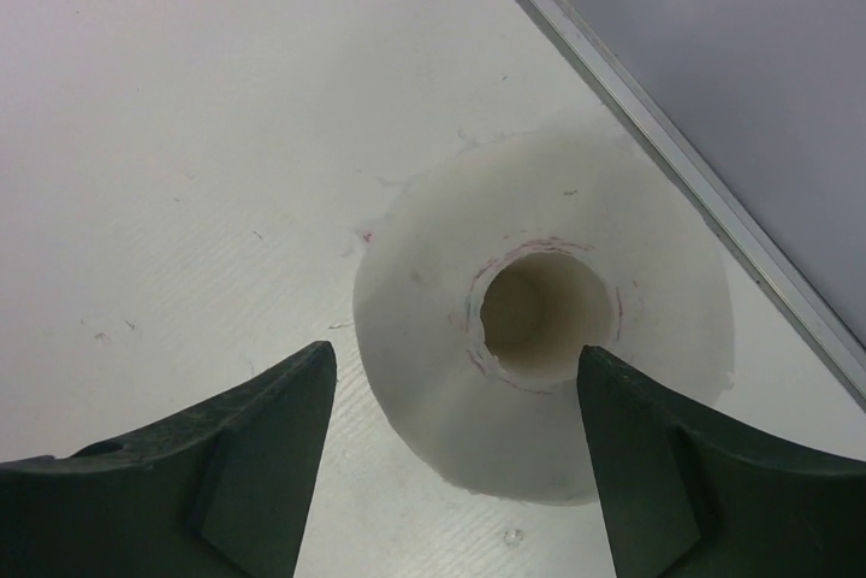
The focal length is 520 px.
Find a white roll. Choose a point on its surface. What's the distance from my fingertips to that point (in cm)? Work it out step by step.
Where the fingertips would meet: at (454, 352), depth: about 14.9 cm
White roll: at (545, 253), depth: about 15.7 cm
Forward = object depth - fingertip depth = 15.7 - 14.9 = 0.8 cm
Right of the fingertips: about 2.7 cm
Down from the fingertips: about -2.9 cm
Straight-line distance = sqrt(forward^2 + right^2 + down^2) = sqrt(0.8^2 + 2.7^2 + (-2.9)^2) = 4.0 cm
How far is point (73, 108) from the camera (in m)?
0.265
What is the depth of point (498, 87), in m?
0.269
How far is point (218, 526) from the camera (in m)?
0.079
